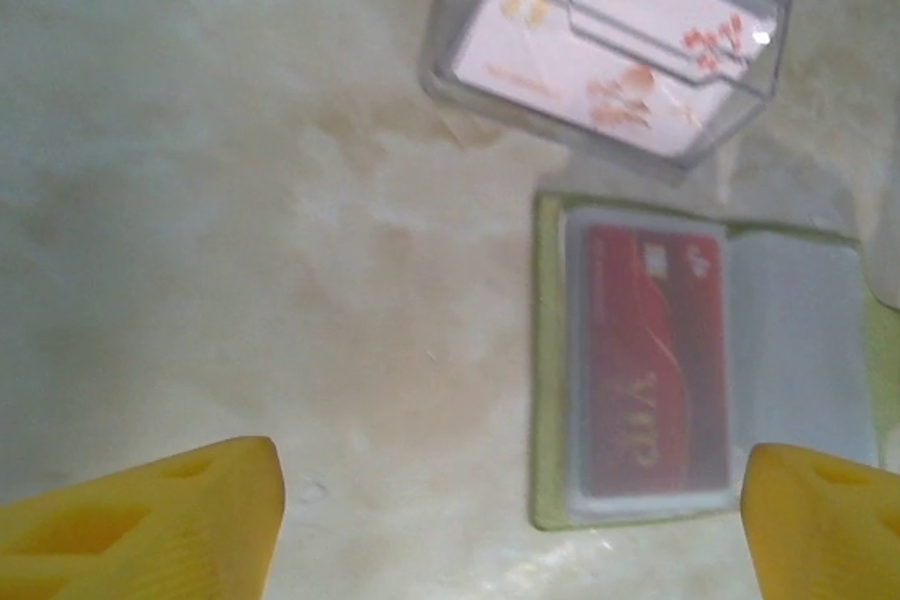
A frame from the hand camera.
**Question:** Where along the depth axis is the red credit card at (653, 421), counting from the camera?
**Answer:** The depth at the red credit card at (653, 421) is 20.5cm.

**Question:** What is the longest dimension of the red credit card at (653, 421)?
**Answer:** The true length of the red credit card at (653, 421), not its pixel size, is 8.5cm.

